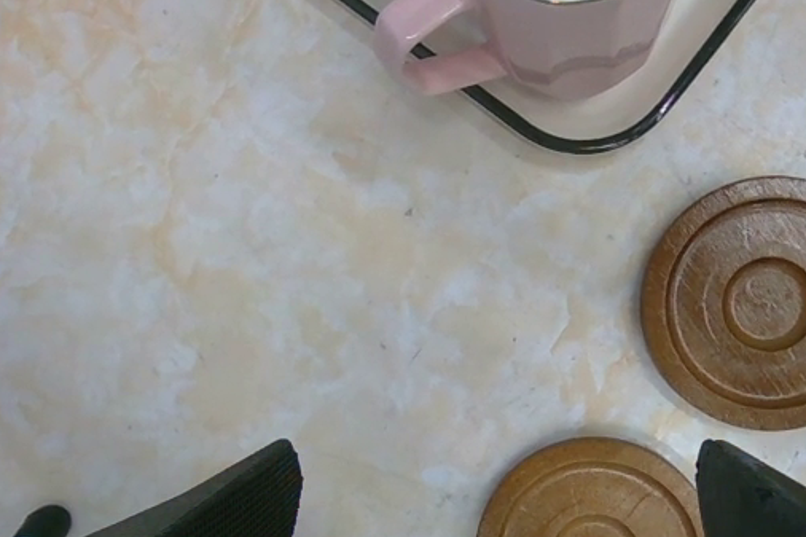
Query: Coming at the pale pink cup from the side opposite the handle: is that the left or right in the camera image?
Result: right
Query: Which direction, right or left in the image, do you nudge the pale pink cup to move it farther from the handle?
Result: right
